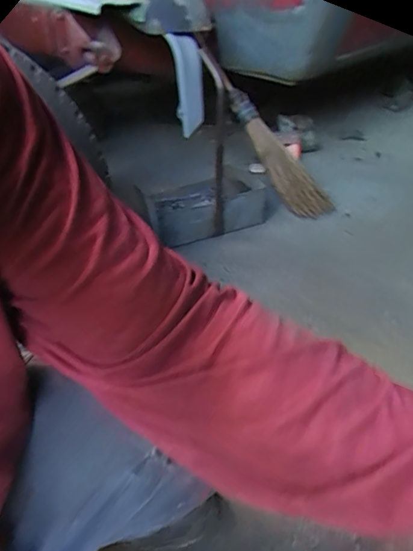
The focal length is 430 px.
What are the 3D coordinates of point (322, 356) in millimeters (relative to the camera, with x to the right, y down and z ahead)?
(75, 52, 280)

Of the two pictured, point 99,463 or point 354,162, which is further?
point 354,162

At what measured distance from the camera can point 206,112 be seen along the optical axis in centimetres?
127.8

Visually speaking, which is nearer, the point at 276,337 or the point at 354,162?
the point at 276,337

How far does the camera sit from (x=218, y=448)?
29.4cm

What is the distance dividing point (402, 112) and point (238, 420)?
5.711ft

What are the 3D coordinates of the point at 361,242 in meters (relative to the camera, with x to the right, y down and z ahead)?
(0.468, -0.099, 1.311)

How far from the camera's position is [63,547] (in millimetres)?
373

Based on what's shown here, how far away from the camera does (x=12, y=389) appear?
1.032 ft

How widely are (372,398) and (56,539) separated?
293 mm

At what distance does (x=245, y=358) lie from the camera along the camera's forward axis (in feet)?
0.918

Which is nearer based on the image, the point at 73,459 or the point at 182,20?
the point at 73,459

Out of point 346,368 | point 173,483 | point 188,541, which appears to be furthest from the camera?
point 188,541

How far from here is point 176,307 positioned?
29.7 cm

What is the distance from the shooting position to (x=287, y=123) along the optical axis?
171.2 centimetres

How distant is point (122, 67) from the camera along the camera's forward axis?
1.264 meters

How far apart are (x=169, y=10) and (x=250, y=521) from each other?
3.855ft

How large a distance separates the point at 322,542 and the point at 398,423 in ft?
1.840

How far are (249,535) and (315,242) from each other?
0.917 metres

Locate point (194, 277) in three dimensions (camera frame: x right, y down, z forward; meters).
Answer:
(-0.009, 0.002, 0.319)

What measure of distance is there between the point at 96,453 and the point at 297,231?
3.953ft

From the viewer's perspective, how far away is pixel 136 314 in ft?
0.905

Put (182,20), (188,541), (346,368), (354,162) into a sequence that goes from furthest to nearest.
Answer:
(354,162) > (182,20) > (188,541) > (346,368)
